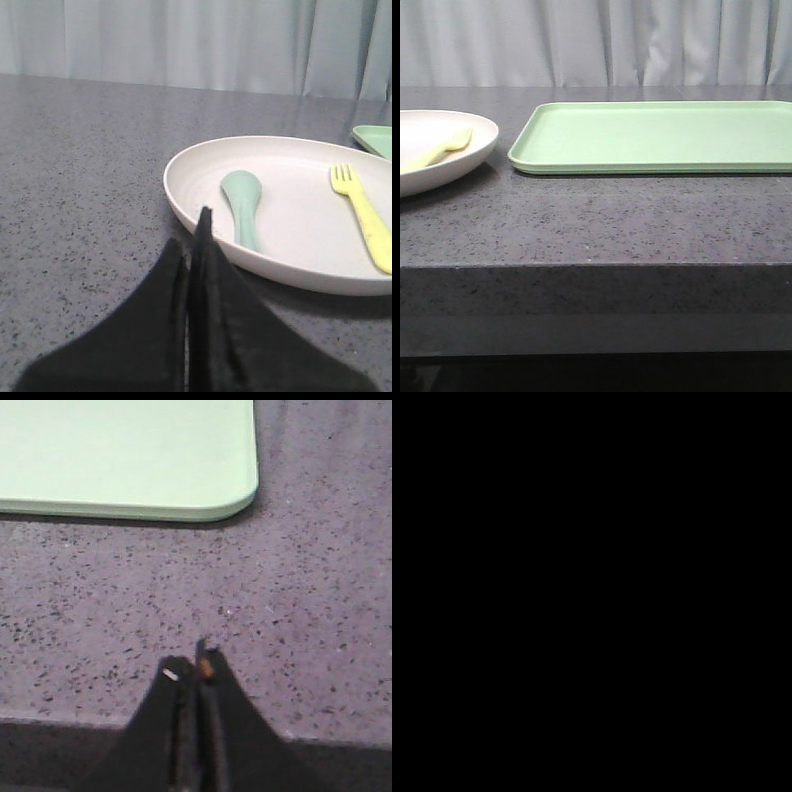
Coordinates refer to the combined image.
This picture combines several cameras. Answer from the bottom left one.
(1) How far past the fingertips, in the pointing direction, is the tray located at 38,437 in cm?
Solution: 28.8 centimeters.
(2) If I want the fingers aimed exactly at the tray located at 38,437, how do I shift them without going forward in cm?
Solution: 11.0 centimeters to the left / 1.4 centimeters up.
